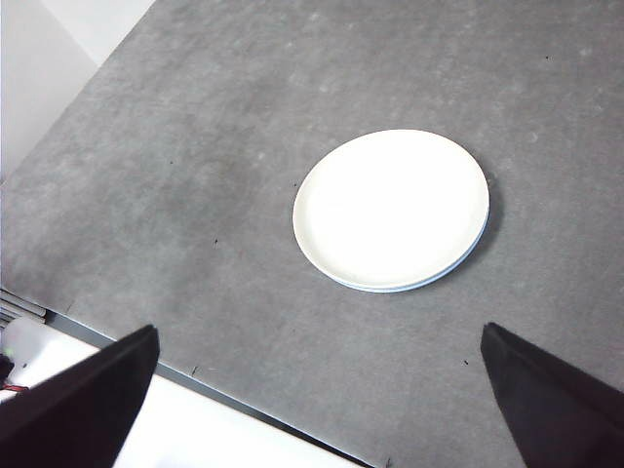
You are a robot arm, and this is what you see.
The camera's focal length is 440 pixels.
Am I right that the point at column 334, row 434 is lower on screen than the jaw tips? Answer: yes
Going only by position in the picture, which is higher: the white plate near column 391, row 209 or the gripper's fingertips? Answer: the white plate near column 391, row 209
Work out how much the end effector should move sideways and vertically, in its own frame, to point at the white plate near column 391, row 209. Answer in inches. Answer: 3.1 to the right, 3.1 down
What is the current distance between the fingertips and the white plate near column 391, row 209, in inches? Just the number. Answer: 14.7
